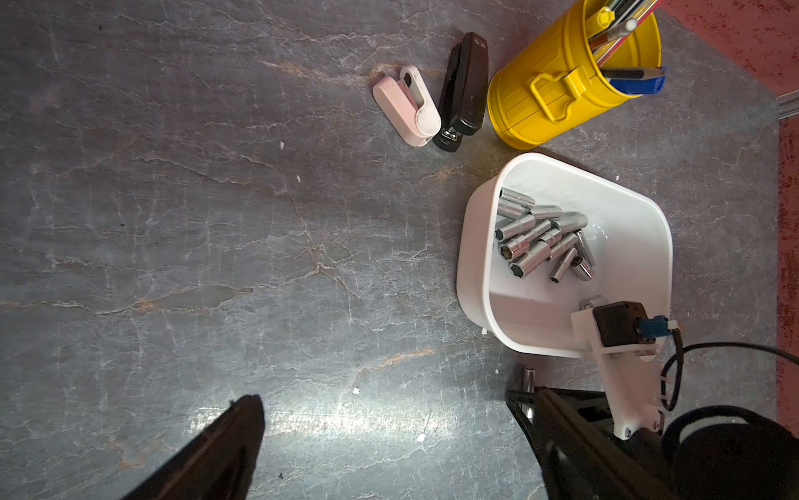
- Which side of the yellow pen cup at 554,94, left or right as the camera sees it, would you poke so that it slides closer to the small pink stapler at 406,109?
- Right.
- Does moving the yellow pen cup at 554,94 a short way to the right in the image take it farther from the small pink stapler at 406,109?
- Yes.
